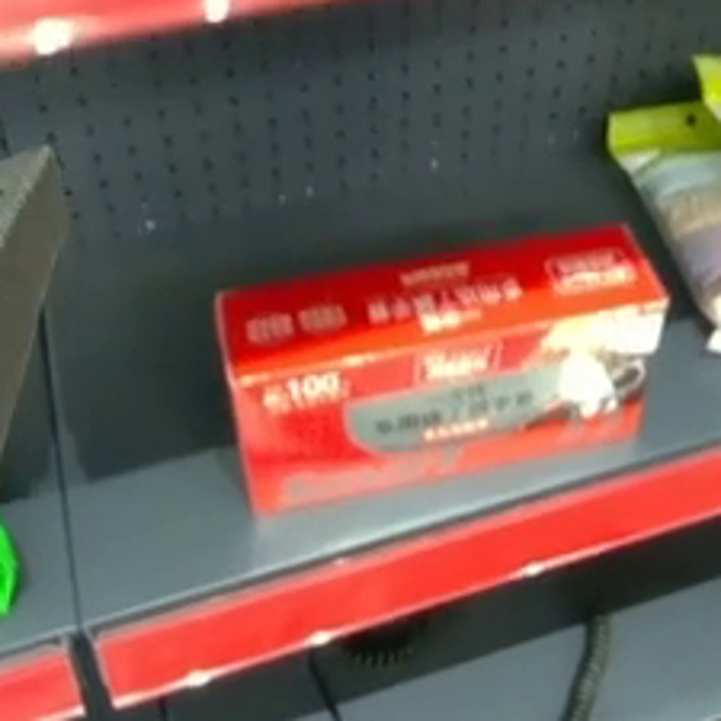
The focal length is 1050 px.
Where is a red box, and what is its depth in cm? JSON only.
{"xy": [437, 379], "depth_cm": 55.9}
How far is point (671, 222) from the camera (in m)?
0.749
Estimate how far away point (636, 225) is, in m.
0.779
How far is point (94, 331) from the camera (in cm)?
72.4
